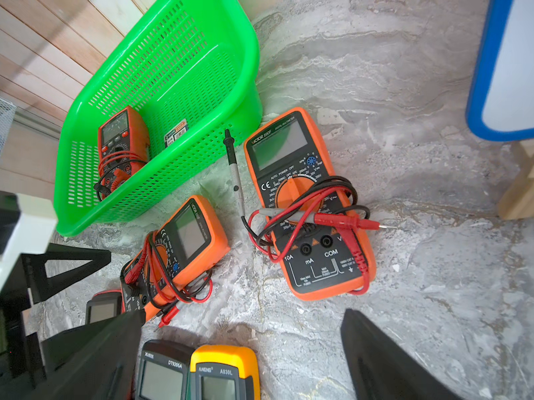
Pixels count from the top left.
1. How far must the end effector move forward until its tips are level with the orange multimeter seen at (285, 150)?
Estimated 6.6 in.
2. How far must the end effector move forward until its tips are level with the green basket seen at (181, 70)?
Estimated 15.6 in.
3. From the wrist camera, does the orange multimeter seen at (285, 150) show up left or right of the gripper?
My answer: right.
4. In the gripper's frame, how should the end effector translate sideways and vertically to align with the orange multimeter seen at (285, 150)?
You'd move 1.7 in to the right and 0.9 in up.
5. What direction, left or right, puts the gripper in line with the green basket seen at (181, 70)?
Left, I think.
